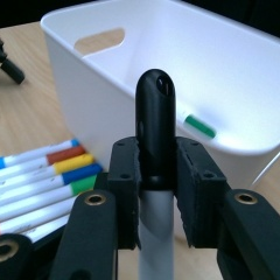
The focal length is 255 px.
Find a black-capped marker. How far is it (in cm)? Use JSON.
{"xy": [154, 123], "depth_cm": 9.7}
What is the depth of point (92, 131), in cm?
26.6
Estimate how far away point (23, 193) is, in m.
0.270
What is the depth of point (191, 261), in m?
0.245
